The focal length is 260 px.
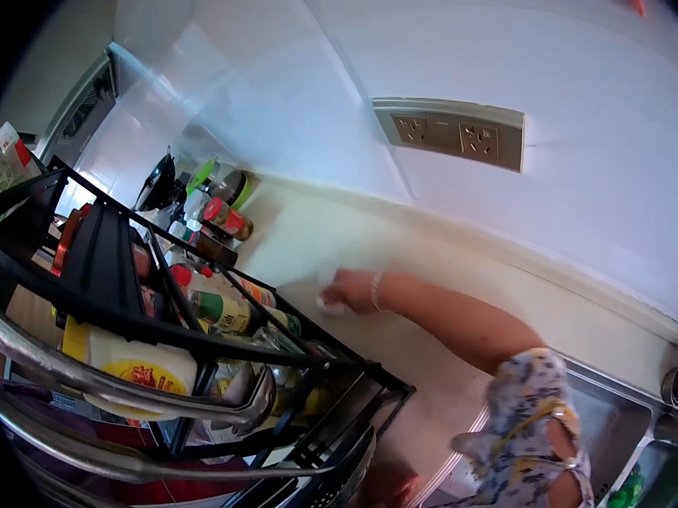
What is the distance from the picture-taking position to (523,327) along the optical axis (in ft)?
0.749

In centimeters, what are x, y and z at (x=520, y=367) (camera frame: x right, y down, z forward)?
(17.5, 11.1, 19.0)

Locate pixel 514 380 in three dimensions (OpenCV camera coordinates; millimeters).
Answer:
(168, 123, 186)

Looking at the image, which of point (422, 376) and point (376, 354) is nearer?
point (422, 376)

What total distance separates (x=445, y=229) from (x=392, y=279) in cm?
11.3

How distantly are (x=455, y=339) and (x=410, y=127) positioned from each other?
0.243 metres

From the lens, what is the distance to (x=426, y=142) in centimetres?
24.8

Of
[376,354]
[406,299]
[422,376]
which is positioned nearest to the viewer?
[406,299]

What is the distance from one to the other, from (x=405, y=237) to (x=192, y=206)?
54.2cm

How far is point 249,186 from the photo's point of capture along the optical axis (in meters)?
0.772

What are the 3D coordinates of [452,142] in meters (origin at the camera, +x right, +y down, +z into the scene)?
(0.109, -0.111, 0.220)

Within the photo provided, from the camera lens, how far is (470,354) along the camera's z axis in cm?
26.0

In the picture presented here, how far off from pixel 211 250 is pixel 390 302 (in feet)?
1.651

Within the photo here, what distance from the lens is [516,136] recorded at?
0.534 ft

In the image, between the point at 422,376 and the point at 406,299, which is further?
the point at 422,376

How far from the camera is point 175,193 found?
1222mm

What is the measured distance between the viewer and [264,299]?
18.44 inches

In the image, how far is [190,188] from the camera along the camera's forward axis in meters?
0.702

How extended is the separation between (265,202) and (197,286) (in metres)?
0.385

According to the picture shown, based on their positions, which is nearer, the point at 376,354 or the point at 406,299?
the point at 406,299

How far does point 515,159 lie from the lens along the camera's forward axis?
18.4 centimetres

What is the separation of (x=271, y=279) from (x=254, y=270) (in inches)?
2.85

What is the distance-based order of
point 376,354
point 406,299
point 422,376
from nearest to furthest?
point 406,299, point 422,376, point 376,354
